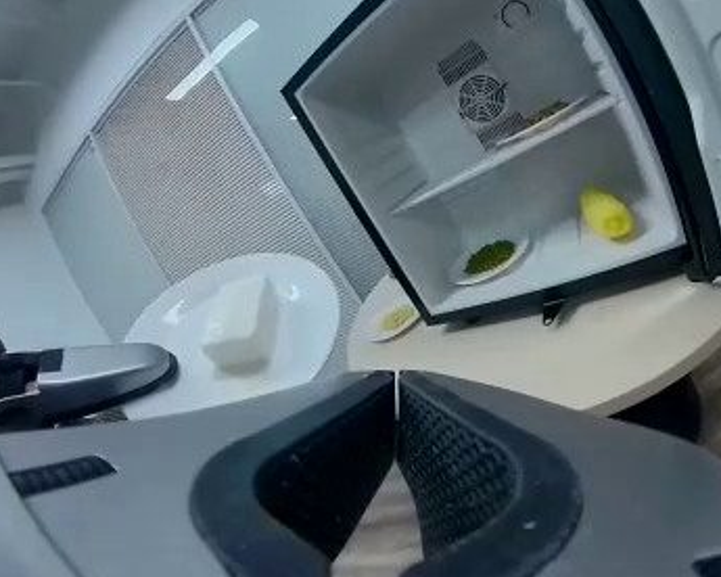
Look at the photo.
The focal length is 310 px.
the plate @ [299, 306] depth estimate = 0.190 m
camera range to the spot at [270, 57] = 1.221 m
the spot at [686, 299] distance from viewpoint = 0.240 m
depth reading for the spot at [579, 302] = 0.364 m
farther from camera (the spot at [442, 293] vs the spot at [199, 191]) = the spot at [199, 191]
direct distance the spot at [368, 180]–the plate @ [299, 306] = 0.327 m
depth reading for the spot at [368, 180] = 0.462 m
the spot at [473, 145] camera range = 0.489 m
